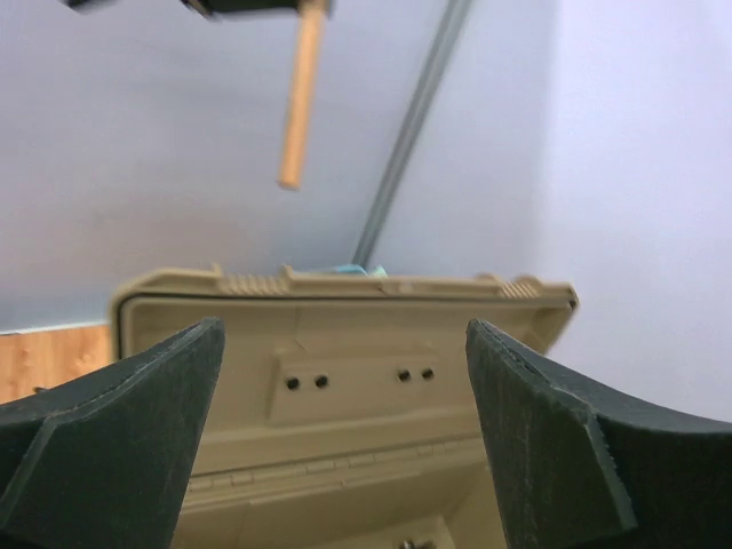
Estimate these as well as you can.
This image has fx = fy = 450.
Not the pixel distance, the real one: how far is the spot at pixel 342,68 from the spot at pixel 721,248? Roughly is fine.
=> around 566 mm
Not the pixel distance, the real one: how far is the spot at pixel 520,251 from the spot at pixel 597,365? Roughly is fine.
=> around 191 mm
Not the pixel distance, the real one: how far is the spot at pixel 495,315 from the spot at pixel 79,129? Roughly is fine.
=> around 590 mm
